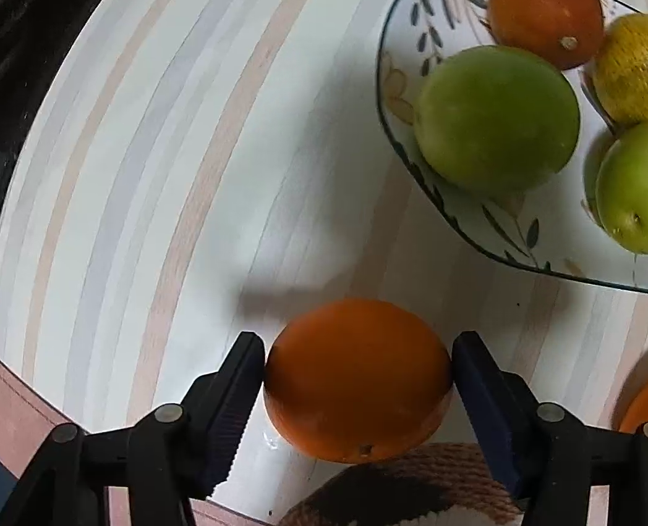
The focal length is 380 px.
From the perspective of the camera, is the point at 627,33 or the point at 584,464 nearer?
the point at 584,464

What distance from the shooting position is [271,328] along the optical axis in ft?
0.519

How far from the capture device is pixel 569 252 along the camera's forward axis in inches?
5.07

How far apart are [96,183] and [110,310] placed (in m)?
0.065

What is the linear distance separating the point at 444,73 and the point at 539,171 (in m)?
0.044

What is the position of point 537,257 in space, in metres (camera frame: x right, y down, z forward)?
(0.079, -0.001, 0.125)

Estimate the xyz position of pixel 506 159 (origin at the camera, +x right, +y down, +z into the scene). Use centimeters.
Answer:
(5.4, -3.0, 10.0)

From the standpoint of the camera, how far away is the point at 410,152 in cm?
12.8

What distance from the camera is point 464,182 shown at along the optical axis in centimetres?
11.5

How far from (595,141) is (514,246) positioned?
0.080m

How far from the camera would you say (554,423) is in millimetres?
61

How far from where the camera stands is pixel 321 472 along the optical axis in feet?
0.502

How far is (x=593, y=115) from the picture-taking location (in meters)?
0.142

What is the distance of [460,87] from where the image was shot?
0.099 metres

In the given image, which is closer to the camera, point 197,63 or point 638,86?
point 638,86

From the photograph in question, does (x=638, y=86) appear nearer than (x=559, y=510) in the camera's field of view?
No

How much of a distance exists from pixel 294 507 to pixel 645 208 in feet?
0.645

